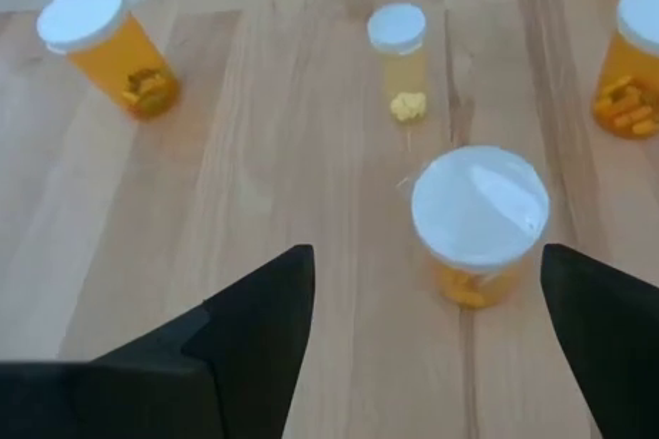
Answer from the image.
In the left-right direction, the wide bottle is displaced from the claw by 19mm right.
